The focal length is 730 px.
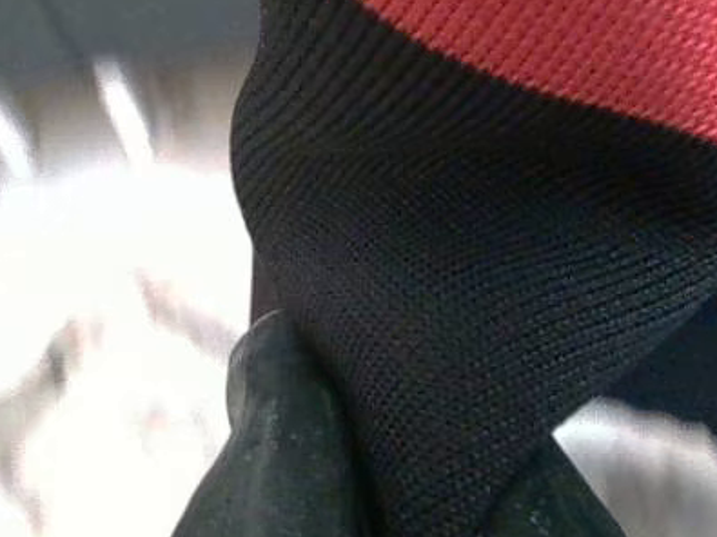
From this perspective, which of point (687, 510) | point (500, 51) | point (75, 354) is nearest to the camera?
point (500, 51)

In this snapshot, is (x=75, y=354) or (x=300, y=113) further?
(x=75, y=354)

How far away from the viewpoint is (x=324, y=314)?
7.0 cm

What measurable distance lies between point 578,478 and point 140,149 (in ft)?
3.50

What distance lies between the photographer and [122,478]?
0.79 meters

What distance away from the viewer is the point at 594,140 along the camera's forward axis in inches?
2.49

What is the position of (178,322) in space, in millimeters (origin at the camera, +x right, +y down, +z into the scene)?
(-224, 67, 889)

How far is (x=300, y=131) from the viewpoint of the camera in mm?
70

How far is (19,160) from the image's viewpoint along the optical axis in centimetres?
103.5

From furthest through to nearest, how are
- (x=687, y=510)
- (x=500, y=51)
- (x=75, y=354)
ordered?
(x=75, y=354) → (x=687, y=510) → (x=500, y=51)

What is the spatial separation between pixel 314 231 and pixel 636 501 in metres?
0.73

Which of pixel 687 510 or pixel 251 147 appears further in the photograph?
pixel 687 510

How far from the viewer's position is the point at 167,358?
864 mm

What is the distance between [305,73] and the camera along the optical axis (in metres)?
0.07

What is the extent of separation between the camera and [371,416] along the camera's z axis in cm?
6.3

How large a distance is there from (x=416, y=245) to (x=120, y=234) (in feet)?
3.18

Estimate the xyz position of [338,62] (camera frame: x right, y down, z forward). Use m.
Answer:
(-0.002, -0.018, 0.064)

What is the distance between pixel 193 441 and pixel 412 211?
787mm

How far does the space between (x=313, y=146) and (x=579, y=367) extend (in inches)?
1.25

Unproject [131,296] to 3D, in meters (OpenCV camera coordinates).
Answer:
(-0.292, 0.037, 0.918)

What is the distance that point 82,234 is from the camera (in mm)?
982

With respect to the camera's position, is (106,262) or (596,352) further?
(106,262)

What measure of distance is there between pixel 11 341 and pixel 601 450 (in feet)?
2.35
